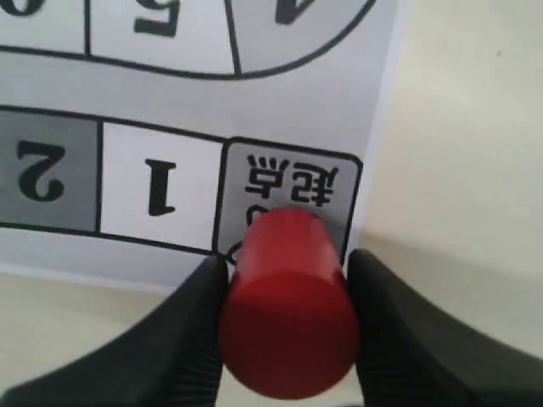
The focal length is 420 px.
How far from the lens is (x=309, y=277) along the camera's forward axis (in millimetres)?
97

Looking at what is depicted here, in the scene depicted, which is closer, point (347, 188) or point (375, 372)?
point (375, 372)

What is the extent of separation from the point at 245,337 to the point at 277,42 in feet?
0.322

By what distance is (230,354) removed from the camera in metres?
0.101

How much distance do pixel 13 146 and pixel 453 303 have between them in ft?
0.604

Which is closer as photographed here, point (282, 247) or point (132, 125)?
point (282, 247)

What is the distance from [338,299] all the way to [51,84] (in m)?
0.129

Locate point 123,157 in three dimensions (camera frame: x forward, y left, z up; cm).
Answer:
(16.1, 5.7, 1.1)

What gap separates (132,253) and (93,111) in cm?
5.8

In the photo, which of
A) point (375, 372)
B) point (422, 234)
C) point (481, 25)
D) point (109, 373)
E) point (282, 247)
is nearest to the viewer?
point (109, 373)

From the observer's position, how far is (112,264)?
17.4cm

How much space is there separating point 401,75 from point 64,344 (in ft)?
0.584

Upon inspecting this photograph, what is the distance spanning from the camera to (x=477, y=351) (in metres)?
0.065

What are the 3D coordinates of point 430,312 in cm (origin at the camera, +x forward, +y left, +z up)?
(8.1, -3.1, -2.4)

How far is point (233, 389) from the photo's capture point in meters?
0.186

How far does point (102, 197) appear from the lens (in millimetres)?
166

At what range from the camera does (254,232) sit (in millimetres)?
135

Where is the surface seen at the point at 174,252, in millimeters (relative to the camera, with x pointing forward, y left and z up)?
(171, 39, -27)

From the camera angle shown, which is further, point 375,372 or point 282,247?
point 282,247

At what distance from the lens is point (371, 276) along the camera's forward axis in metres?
0.097

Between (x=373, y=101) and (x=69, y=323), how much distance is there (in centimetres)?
15.6

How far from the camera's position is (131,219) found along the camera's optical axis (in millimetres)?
168

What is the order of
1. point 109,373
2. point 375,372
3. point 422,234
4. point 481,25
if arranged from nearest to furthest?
point 109,373 → point 375,372 → point 481,25 → point 422,234
